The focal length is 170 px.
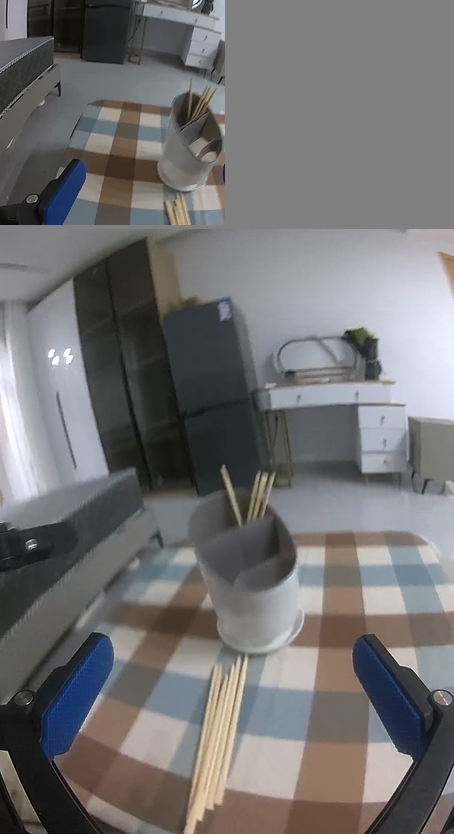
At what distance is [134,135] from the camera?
0.464m

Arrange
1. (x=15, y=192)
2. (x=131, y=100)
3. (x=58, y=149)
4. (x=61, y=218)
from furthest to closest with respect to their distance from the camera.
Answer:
(x=131, y=100)
(x=58, y=149)
(x=15, y=192)
(x=61, y=218)

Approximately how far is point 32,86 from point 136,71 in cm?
116.6

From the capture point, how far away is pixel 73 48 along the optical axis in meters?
1.976

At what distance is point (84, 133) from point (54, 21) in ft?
6.123

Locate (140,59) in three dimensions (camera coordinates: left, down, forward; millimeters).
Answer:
(-326, -665, 2074)

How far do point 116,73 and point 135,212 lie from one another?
152.1 centimetres

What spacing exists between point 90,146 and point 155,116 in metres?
0.230

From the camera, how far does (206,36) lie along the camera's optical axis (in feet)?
5.193

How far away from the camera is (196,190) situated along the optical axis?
0.315 meters

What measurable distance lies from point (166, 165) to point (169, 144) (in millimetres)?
51

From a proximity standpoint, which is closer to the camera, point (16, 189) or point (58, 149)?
point (16, 189)

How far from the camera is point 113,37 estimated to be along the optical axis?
173.3 cm

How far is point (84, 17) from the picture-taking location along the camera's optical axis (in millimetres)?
1635

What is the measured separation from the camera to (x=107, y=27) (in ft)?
5.500

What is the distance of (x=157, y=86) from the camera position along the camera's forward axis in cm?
152.0

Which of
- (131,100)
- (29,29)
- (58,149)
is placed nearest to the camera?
(58,149)

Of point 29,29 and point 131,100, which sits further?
point 29,29

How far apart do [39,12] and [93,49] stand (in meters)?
0.898

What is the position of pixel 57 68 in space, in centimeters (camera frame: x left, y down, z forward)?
(39.7, -29.6, 114.8)

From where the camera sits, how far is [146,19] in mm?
1931

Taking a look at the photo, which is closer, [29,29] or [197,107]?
[197,107]

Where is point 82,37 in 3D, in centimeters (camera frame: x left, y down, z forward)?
(37.8, -84.2, 185.0)
